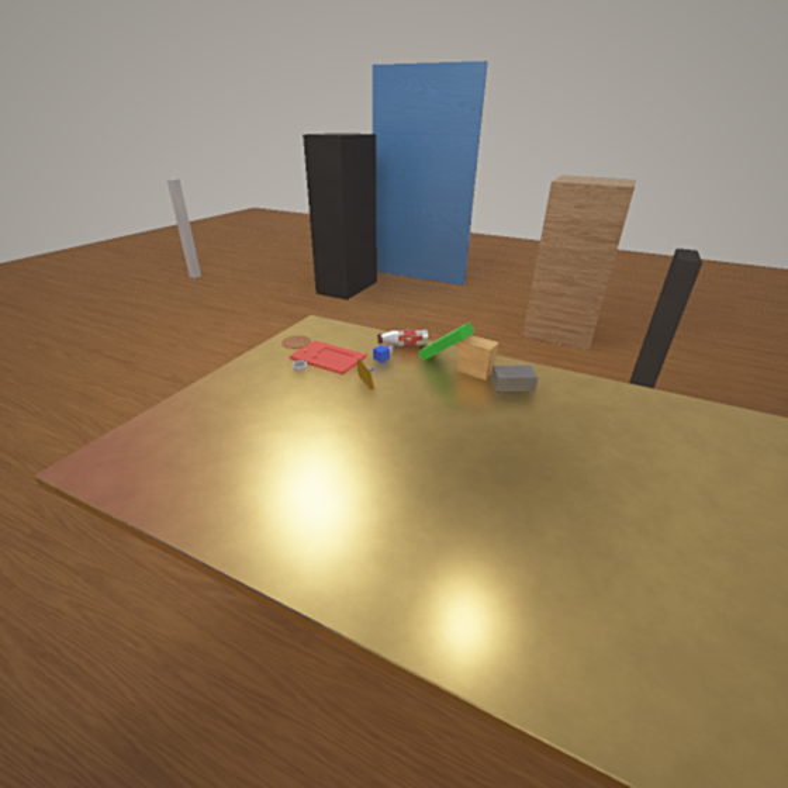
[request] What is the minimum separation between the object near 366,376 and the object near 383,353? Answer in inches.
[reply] ~3 in
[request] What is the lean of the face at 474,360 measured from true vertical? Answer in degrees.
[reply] ~0°
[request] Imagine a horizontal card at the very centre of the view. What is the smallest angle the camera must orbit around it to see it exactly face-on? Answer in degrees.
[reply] ~58°
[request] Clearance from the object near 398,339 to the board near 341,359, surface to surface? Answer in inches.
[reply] ~3 in
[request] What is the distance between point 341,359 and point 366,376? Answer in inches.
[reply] ~6 in
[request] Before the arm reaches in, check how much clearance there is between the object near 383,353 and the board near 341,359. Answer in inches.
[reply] ~1 in
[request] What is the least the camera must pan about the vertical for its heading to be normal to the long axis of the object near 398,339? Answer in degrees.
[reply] ~5°
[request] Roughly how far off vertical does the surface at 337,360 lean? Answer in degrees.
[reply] ~87°
